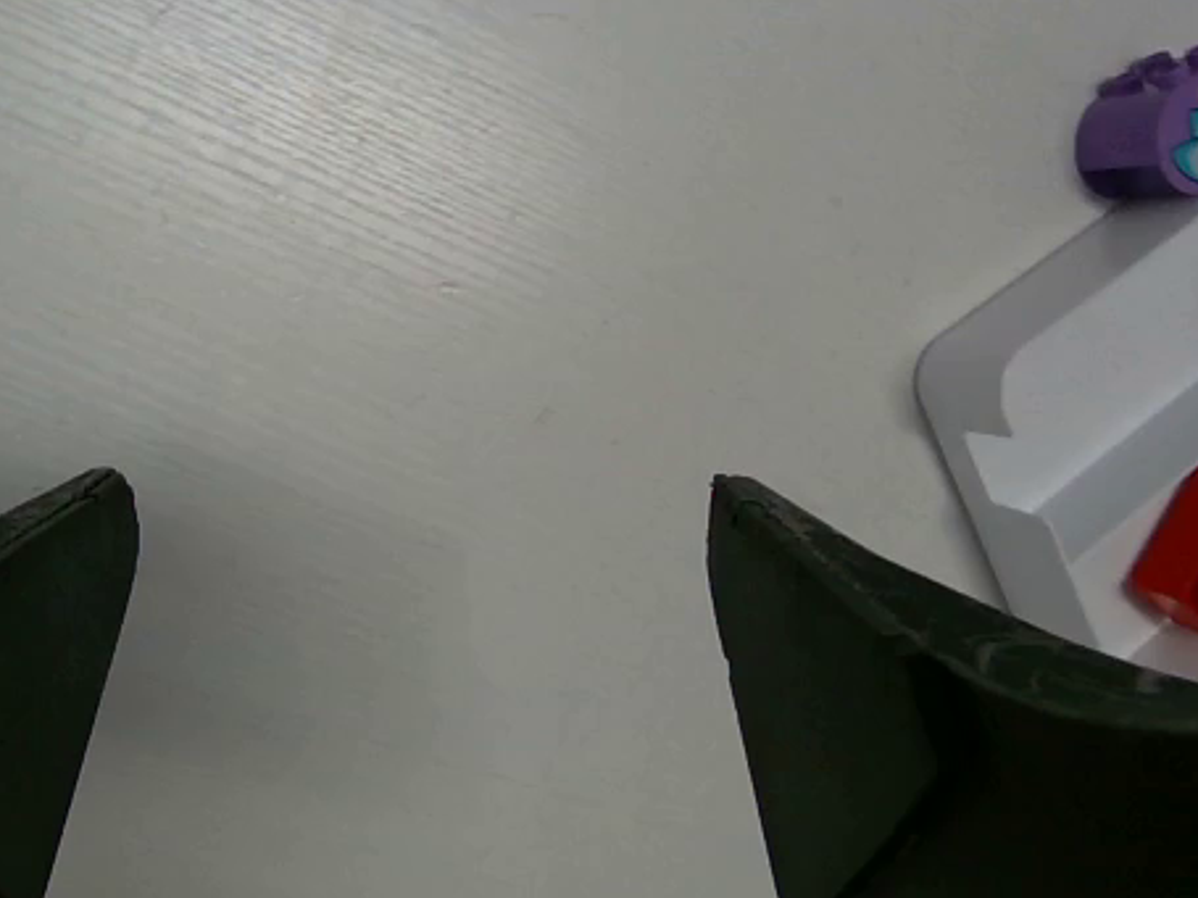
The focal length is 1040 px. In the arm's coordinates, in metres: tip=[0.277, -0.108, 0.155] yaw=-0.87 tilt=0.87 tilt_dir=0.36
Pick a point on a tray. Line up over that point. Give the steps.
Tray: at (1107, 359)
Spot straight below the gripper: (248, 403)
Error right in the image ≈ 0.312 m
Error up in the image ≈ 0.007 m
Image right, in the arm's axes = (cos(yaw), sin(yaw)) = (cos(-0.87), sin(-0.87)) = (0.645, -0.764)
Image up, in the arm's axes = (-sin(yaw), cos(yaw)) = (0.764, 0.645)
Move = error right * image right + error up * image up = 0.312 * (0.645, -0.764) + 0.007 * (0.764, 0.645) = (0.207, -0.234) m
Goal = tip + move = (0.277, -0.108) + (0.207, -0.234) = (0.484, -0.342) m
Distance to move = sqrt(0.207^2 + (-0.234)^2) = 0.312 m
Already lined up (within 0.02 m)? 0.312 >= 0.02, so no
